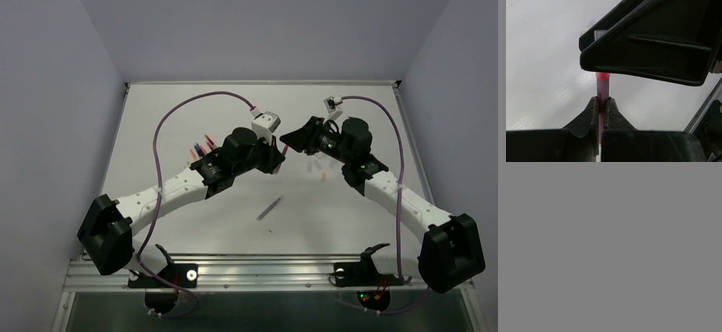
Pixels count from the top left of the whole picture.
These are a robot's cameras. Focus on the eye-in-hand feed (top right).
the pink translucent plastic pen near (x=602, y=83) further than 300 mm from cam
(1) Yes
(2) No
(2) No

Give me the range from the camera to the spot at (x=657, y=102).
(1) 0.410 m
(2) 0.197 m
(1) 0.410 m

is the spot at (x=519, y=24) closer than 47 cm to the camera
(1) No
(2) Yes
(2) Yes

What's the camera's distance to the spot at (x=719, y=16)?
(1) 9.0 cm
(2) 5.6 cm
(1) 9.0 cm

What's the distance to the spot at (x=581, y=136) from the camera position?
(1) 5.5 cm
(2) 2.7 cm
(1) 5.5 cm

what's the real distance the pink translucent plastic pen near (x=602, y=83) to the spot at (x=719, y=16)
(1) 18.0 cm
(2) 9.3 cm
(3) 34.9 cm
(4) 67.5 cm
(2) 9.3 cm

